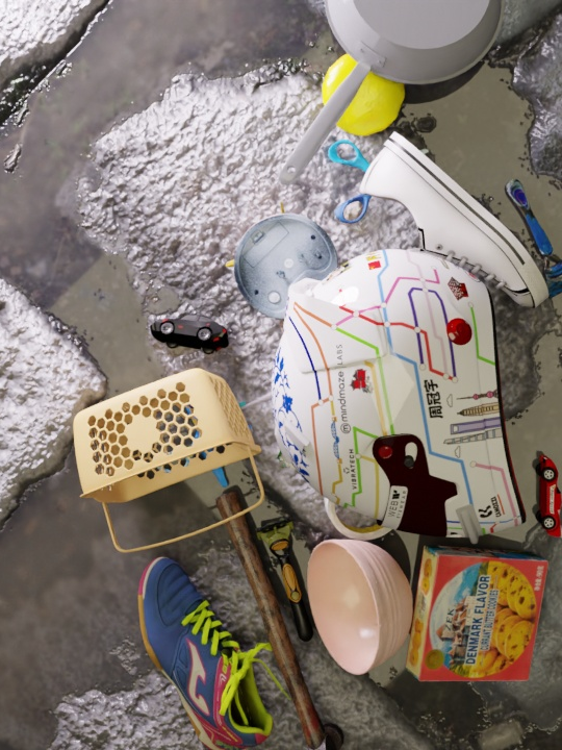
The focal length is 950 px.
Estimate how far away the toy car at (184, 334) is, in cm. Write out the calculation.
Endpoints: (149, 325), (229, 339)
Actual span ≈ 9.4 cm
Span in the image = √((229 - 149)² + (339 - 325)²) = 81 px
Distance = focal length · actual span / span in the image = 950 · 9.4 / 81 = 110.2 cm
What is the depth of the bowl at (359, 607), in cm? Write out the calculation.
Endpoints: (357, 540), (357, 675)
Actual span ≈ 15.2 cm
Span in the image = 675 - 540 = 135 px
Distance = focal length · actual span / span in the image = 950 · 15.2 / 135 = 107.0 cm
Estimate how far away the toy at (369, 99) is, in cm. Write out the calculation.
Endpoints: (323, 77), (397, 117)
Actual span ≈ 9.4 cm
Span in the image = √((397 - 323)² + (117 - 77)²) = 84 px
Distance = focal length · actual span / span in the image = 950 · 9.4 / 84 = 106.3 cm
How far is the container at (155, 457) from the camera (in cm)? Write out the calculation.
Endpoints: (81, 496), (249, 430)
Actual span ≈ 20.2 cm
Span in the image = √((249 - 81)² + (496 - 430)²) = 180 px
Distance = focal length · actual span / span in the image = 950 · 20.2 / 180 = 106.6 cm
